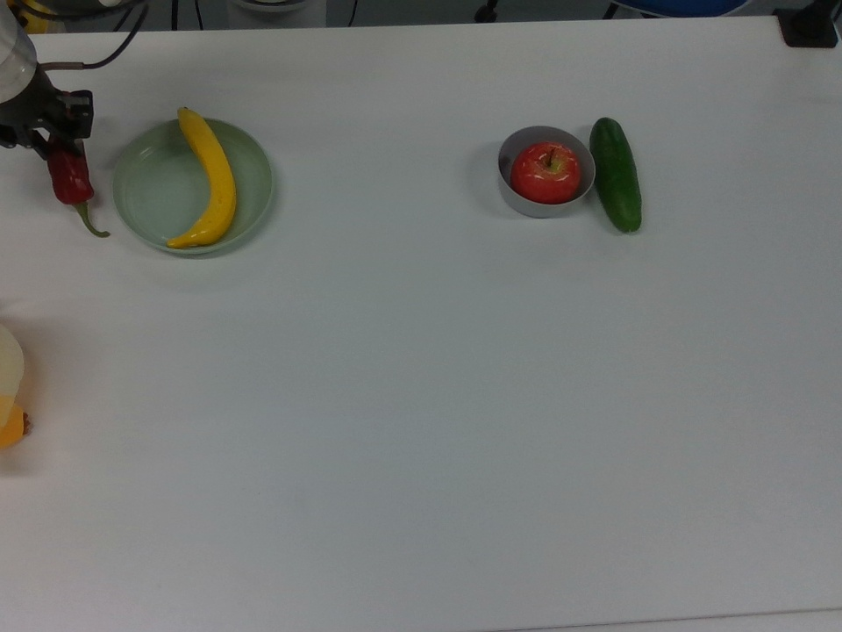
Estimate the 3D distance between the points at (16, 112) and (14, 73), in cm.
6.2
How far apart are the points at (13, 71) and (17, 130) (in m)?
0.138
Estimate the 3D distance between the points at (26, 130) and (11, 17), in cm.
17.2
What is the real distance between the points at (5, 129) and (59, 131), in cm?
7.2
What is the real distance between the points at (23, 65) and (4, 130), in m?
0.173
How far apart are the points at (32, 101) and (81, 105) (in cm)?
6.7
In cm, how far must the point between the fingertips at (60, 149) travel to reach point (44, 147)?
1.9
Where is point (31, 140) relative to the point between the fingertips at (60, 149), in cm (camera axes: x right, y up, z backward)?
-1.7, 0.1, 4.9
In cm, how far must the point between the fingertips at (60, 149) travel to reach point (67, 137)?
5.5
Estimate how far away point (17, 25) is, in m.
0.716
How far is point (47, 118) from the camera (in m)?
0.841
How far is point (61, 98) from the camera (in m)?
0.835
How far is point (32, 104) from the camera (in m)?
0.785
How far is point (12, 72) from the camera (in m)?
0.726
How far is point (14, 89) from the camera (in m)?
0.743
